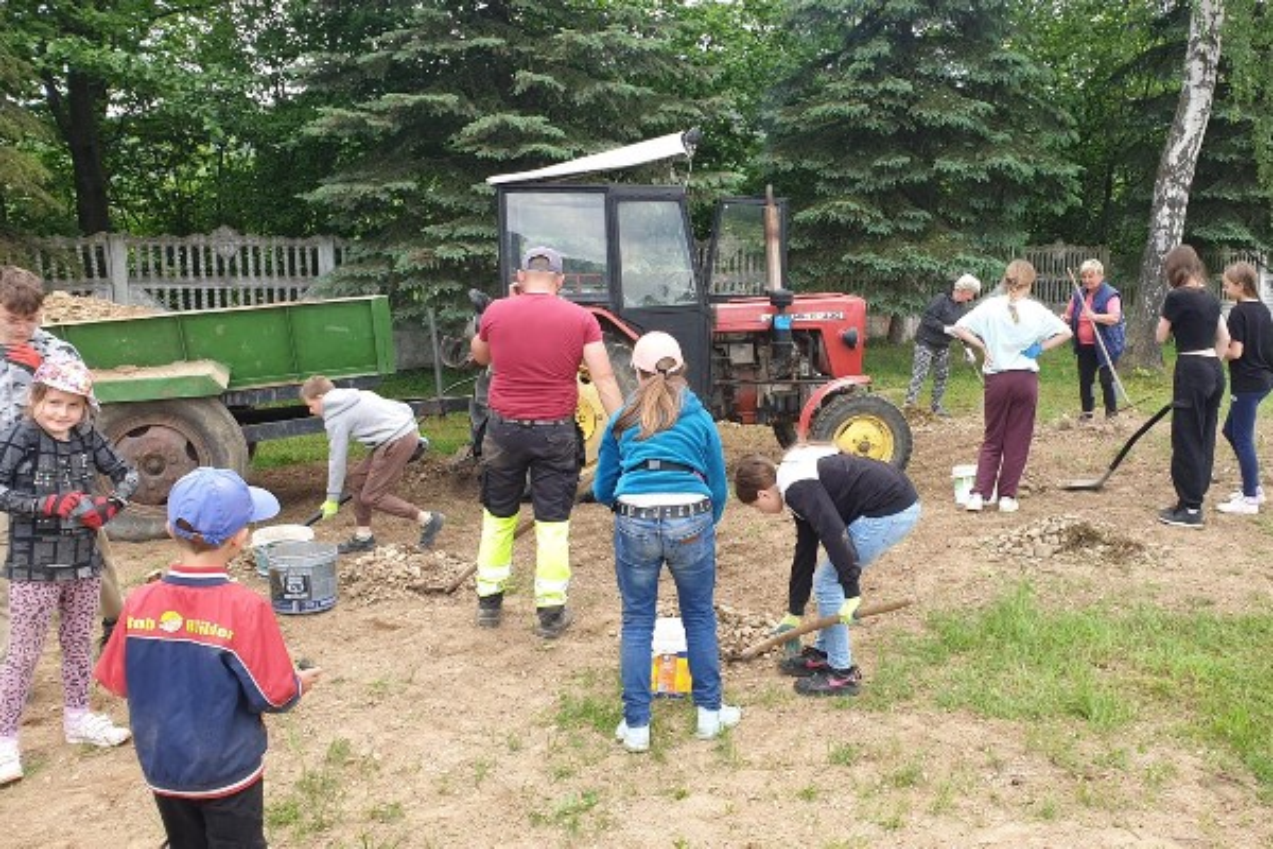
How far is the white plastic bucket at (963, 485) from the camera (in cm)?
741.0
